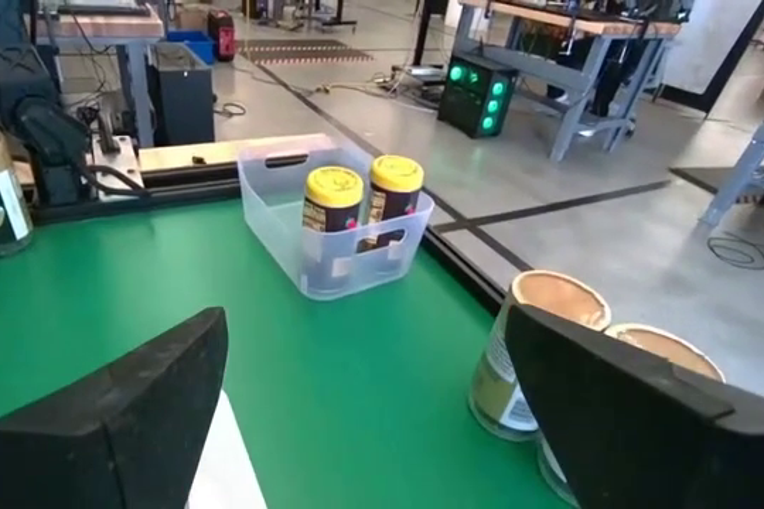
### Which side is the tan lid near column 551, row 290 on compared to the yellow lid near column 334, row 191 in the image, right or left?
right

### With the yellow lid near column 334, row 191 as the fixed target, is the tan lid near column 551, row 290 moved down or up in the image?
up

